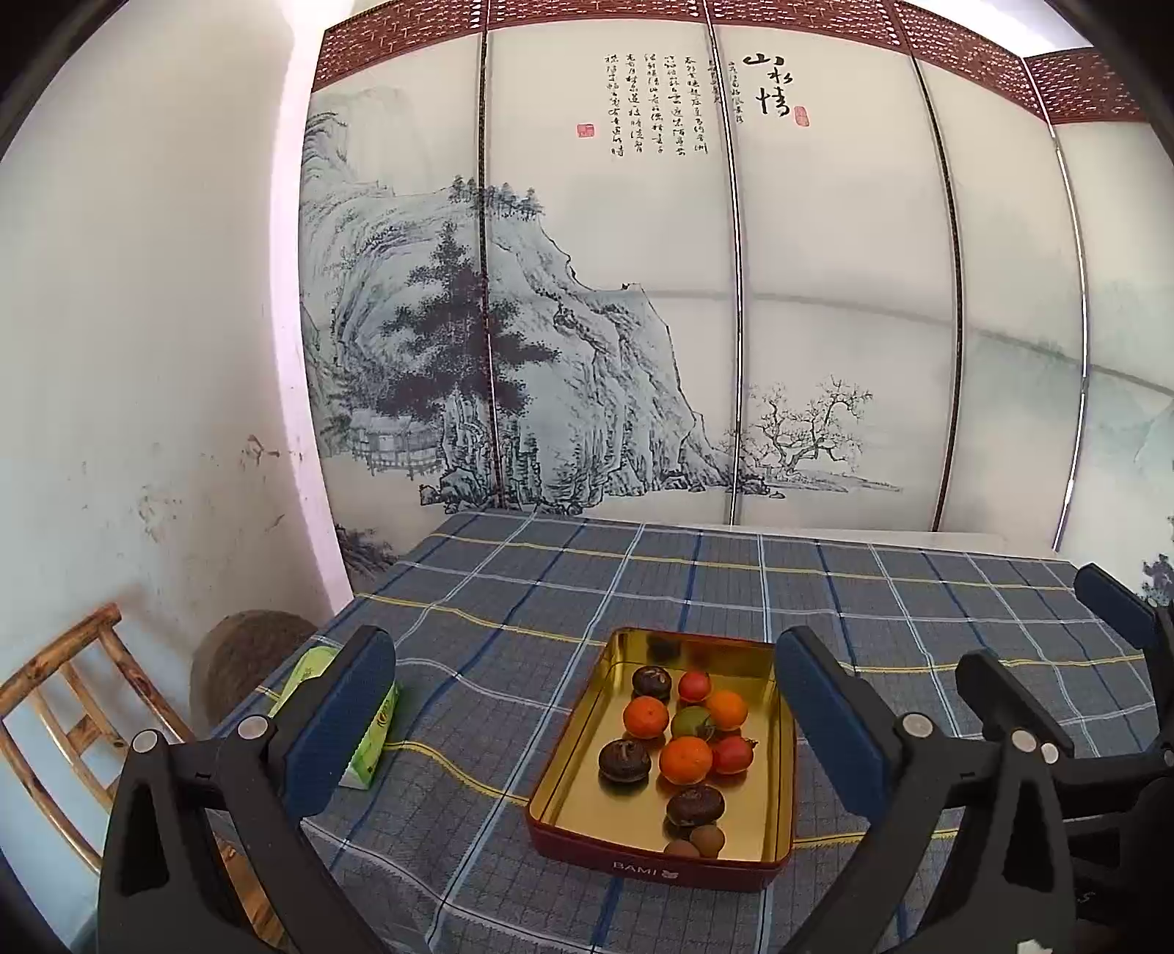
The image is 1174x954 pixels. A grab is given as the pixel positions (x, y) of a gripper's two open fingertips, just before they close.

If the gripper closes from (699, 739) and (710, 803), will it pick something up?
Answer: No

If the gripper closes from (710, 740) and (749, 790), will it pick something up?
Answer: Yes

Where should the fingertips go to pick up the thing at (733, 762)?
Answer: [[675, 736], [743, 797]]

